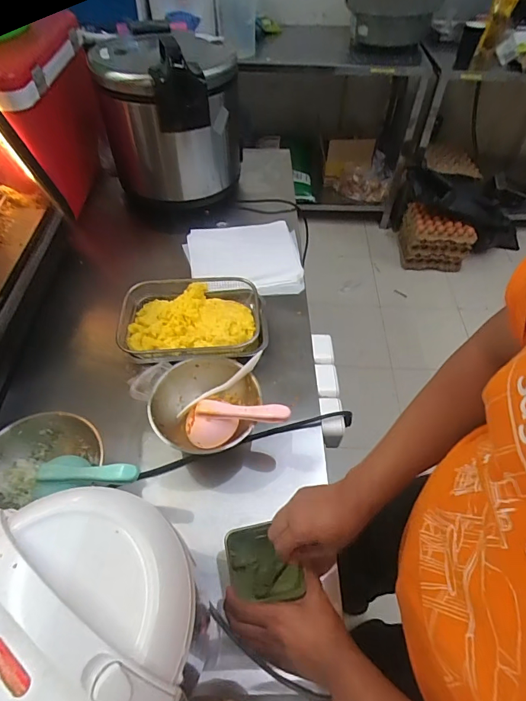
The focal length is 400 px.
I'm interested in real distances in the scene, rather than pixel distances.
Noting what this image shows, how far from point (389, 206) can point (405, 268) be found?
496mm

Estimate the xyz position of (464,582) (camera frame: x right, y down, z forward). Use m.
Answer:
(0.141, 0.162, 0.279)

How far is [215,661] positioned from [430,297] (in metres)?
1.894

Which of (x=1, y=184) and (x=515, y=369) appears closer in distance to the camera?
(x=515, y=369)

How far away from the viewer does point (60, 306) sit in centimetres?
130.0

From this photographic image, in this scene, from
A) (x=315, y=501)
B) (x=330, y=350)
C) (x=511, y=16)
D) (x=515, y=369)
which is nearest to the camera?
(x=515, y=369)

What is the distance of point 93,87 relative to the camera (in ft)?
3.217

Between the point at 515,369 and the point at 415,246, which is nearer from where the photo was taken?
the point at 515,369

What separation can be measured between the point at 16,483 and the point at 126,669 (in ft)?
1.425

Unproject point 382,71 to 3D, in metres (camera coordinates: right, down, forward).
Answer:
(0.548, -1.273, 1.824)

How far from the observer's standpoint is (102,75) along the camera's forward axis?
3.058 feet

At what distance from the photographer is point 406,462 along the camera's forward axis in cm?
47.8

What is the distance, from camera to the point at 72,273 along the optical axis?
1226 mm

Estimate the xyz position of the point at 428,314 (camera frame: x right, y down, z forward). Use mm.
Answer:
(828, -182, 1997)

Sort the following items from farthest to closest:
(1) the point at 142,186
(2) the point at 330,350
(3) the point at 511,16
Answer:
(3) the point at 511,16 > (1) the point at 142,186 > (2) the point at 330,350

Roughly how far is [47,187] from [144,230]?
0.283m

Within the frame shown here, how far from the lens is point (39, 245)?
0.928 metres

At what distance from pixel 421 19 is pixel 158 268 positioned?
202.6 cm

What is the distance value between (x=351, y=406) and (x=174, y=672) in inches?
51.09

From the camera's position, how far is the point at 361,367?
5.769 feet

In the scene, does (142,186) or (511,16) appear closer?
(142,186)

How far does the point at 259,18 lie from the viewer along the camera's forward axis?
2.163 meters

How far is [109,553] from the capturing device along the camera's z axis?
1.335ft
